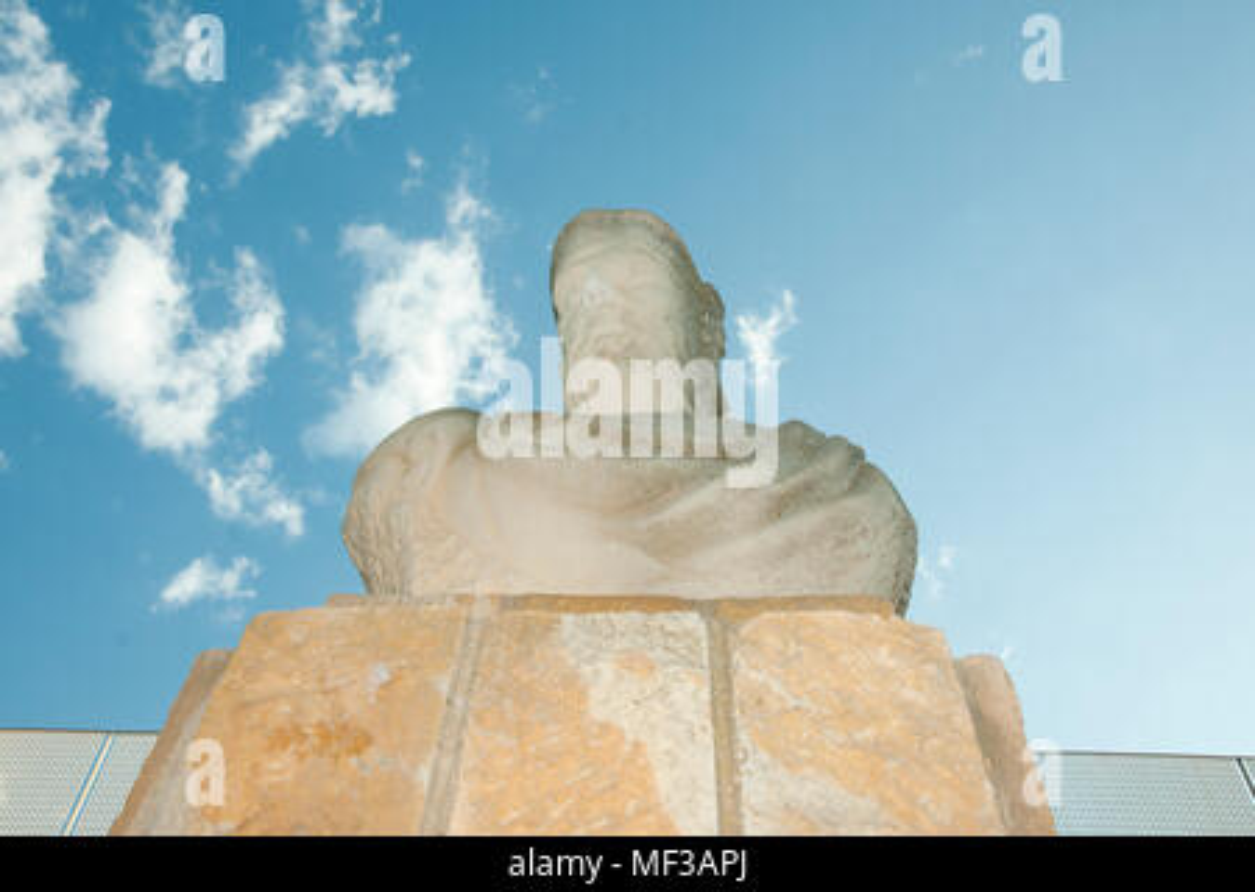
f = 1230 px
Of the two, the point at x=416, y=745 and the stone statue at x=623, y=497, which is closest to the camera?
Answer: Looks like the point at x=416, y=745.
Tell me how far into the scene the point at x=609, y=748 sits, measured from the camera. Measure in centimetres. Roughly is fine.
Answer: Approximately 143 cm.
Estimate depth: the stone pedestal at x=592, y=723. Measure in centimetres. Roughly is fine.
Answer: 145 cm.
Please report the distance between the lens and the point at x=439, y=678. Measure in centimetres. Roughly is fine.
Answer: Depth: 151 cm.
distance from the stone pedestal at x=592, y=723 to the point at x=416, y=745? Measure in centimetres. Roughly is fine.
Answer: I'd say 21 cm.
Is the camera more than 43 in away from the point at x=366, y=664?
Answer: Yep
